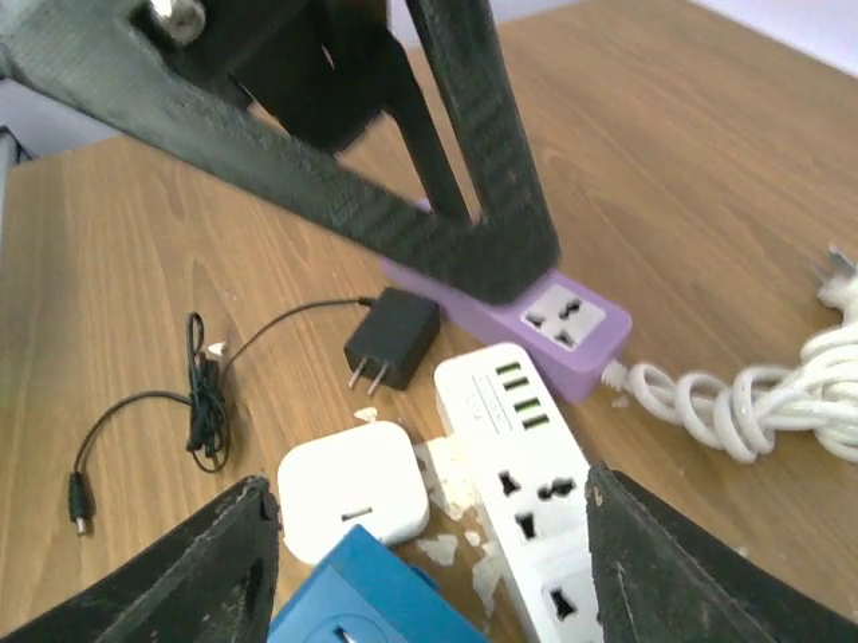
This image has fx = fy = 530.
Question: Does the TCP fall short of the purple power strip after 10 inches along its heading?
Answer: nope

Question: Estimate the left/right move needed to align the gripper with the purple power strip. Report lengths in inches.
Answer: 2.7 inches right

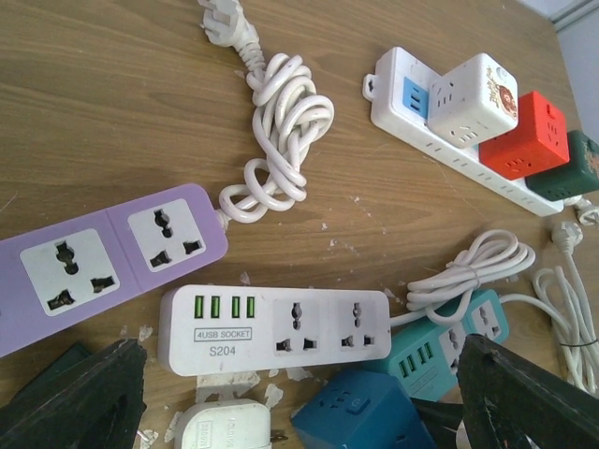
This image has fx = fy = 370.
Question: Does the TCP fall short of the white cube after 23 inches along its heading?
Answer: nope

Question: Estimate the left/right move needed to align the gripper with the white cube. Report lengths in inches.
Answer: 5.7 inches right

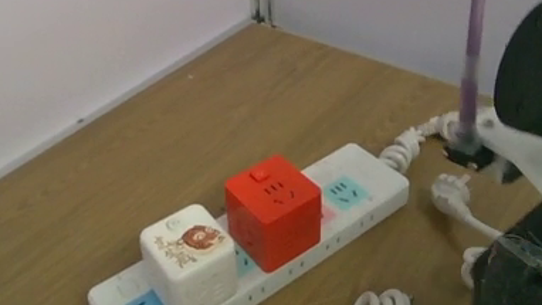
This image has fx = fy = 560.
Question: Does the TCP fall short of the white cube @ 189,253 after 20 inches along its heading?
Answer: nope

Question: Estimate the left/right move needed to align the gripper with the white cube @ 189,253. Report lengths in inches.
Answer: 0.7 inches left

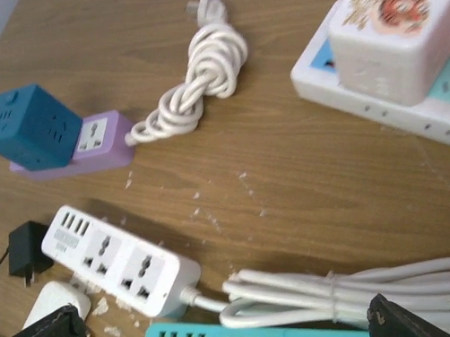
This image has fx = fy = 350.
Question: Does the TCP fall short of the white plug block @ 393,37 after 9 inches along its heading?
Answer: nope

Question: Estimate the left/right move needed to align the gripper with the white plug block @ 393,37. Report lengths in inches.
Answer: 3.4 inches right

